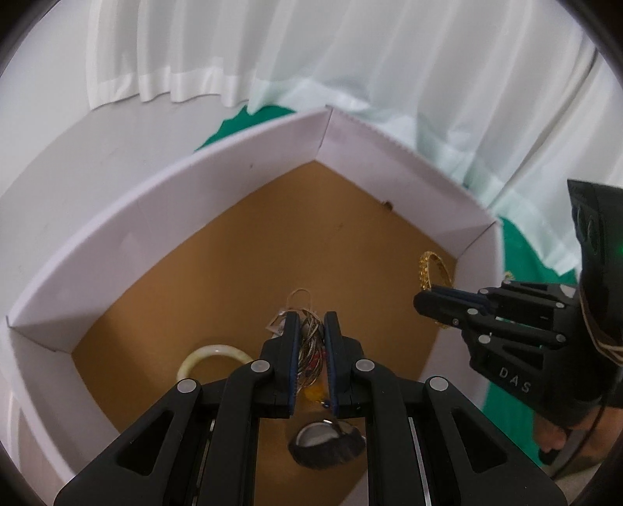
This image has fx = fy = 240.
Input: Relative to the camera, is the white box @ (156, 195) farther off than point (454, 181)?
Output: No.
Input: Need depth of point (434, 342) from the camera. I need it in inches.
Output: 9.5 inches.
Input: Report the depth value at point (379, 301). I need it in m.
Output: 0.257 meters.
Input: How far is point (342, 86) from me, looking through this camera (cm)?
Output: 39.9 centimeters.
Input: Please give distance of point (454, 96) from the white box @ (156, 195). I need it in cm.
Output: 51.1 centimeters.
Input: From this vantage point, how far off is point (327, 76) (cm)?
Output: 39.6 centimeters.
